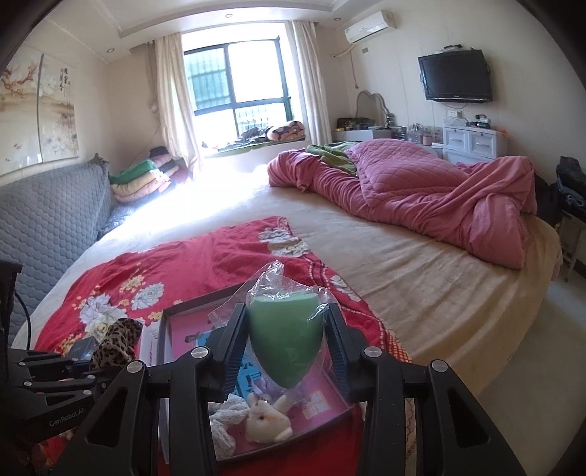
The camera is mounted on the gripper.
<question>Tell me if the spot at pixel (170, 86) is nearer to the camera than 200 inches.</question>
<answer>yes</answer>
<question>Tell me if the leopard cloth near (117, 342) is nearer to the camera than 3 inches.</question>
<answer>no</answer>
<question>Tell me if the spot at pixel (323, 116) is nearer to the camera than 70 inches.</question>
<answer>no</answer>
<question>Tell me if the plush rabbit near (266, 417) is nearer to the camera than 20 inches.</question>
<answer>yes</answer>
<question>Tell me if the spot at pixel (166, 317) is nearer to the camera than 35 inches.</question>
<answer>yes</answer>
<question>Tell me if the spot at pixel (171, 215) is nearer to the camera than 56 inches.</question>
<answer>yes</answer>
